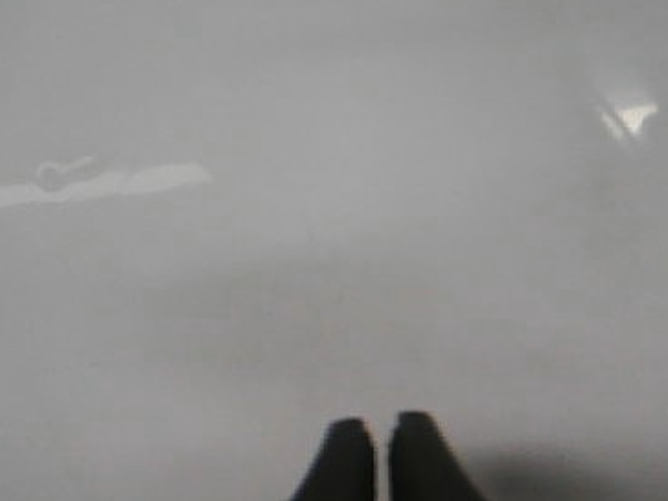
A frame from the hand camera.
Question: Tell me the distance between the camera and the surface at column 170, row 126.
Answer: 17.9 cm

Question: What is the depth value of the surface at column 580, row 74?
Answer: 14.4 cm

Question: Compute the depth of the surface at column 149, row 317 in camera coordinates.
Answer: 19.4 cm

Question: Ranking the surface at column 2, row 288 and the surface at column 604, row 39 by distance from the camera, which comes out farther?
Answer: the surface at column 2, row 288

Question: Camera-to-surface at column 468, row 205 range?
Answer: 15.7 cm

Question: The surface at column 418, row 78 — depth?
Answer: 15.5 cm

